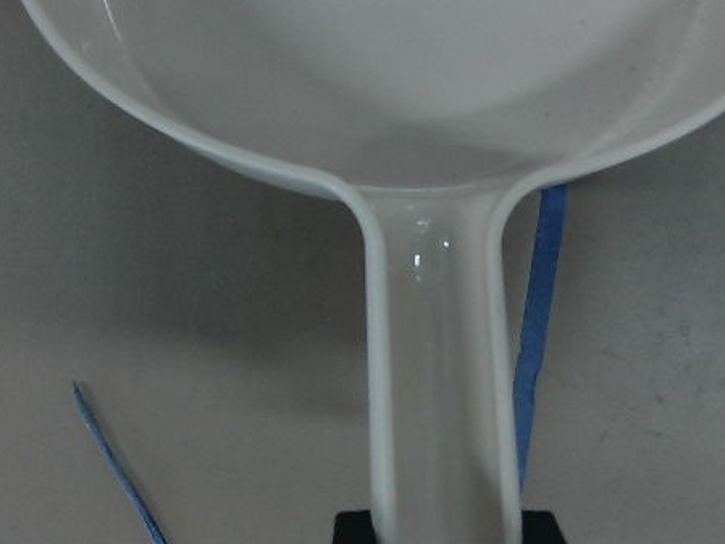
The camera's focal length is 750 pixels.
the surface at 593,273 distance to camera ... 28 centimeters.
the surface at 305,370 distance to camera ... 29 centimeters.
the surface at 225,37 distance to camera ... 22 centimeters.
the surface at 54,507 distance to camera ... 30 centimeters.
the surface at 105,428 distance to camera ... 29 centimeters.
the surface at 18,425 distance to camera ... 29 centimeters.
